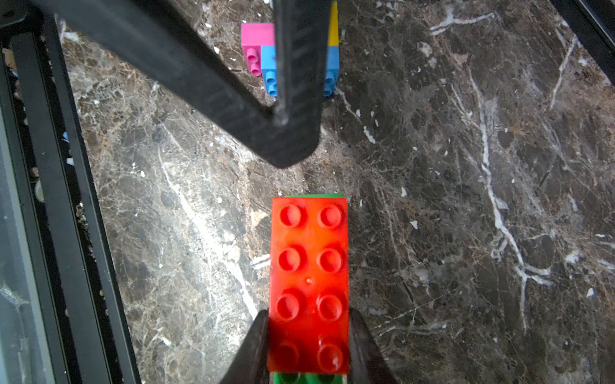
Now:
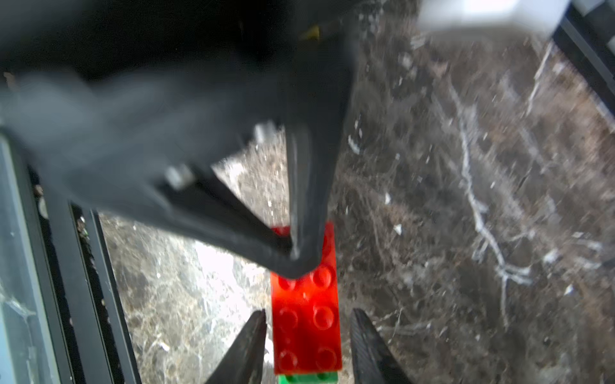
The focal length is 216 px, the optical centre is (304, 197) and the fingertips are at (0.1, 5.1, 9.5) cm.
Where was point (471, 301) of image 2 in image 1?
[489, 301]
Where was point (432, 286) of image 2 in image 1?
[448, 284]
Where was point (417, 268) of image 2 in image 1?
[433, 266]
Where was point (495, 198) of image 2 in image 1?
[515, 194]
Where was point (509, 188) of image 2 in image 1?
[530, 185]
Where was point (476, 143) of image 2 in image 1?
[497, 136]
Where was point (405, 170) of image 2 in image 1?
[423, 163]
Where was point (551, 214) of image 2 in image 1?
[573, 213]
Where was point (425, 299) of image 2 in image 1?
[441, 298]
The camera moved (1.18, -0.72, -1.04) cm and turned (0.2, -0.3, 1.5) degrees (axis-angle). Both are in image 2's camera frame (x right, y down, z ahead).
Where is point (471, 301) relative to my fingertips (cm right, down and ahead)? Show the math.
In image 1: (489, 301)
Lens distortion: small
With the camera's turn undone = (489, 301) rotated by (-0.2, 0.3, -1.5) degrees = (494, 297)
Disparity in x = 494 - 471 = 23 px
Pixels from centre = 494 - 304 = 190 px
Depth = (focal length * move right - pixels from centre * move ahead) / disparity = (216 * 1.18 - 190 * (-1.04)) / 23 = (254.88 - (-197.6)) / 23 = 452.48 / 23 = 19.7 cm
Right of the camera: about 15.3 cm
Down from the camera: about 8.9 cm
From the fingertips = (right, down, depth) - fingertips = (15.3, 8.9, 19.7) - (0.1, 5.1, 9.5) = (15.2, 3.8, 10.2) cm
Would closing now pinch that exact spot? no
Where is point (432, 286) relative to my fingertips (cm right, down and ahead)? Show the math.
In image 1: (448, 284)
Lens distortion: small
With the camera's turn undone = (448, 284) rotated by (-0.2, 0.3, -1.5) degrees = (452, 281)
Disparity in x = 452 - 432 = 20 px
Pixels from centre = 452 - 304 = 148 px
Depth = (focal length * move right - pixels from centre * move ahead) / disparity = (216 * 1.18 - 148 * (-1.04)) / 20 = (254.88 - (-153.92)) / 20 = 408.8 / 20 = 20.4 cm
Right of the camera: about 12.1 cm
Down from the camera: about 7.8 cm
From the fingertips = (right, down, depth) - fingertips = (12.1, 7.8, 20.4) - (0.1, 5.1, 9.5) = (12.0, 2.7, 10.9) cm
Would closing now pinch that exact spot? no
